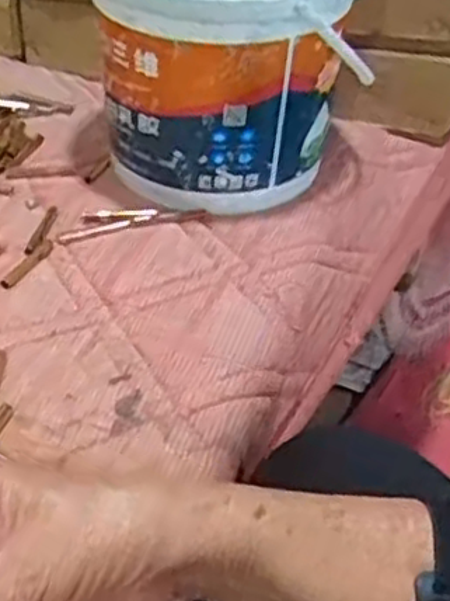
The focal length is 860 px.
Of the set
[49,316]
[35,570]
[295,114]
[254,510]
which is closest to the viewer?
[35,570]

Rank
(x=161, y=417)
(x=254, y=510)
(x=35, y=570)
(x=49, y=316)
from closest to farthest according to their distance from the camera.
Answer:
(x=35, y=570) → (x=254, y=510) → (x=161, y=417) → (x=49, y=316)

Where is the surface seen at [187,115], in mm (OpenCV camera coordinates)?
(-27, -130, 608)

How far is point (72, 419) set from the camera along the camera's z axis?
1.617ft

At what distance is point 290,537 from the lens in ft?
1.177

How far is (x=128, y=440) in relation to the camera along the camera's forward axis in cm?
48.3

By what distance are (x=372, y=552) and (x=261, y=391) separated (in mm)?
190

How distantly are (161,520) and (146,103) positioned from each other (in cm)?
35.9

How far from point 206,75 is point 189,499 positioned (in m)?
0.335

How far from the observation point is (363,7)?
0.740 metres

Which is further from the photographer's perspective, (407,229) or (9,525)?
(407,229)

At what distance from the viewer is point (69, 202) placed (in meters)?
0.671

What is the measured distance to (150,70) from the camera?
0.596 m

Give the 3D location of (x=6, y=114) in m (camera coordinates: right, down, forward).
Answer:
(-0.195, -0.166, 0.760)

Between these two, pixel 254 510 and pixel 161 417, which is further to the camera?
pixel 161 417

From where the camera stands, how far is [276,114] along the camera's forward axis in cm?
62.7

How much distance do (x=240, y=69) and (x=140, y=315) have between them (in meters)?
0.181

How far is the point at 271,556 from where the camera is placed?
35.4cm

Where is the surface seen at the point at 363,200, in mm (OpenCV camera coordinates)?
(116, -84, 731)

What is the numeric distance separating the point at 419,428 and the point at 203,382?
0.718 metres

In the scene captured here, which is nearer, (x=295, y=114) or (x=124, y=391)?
(x=124, y=391)

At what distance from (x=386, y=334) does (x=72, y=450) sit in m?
0.710

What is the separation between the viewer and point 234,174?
64.9 cm
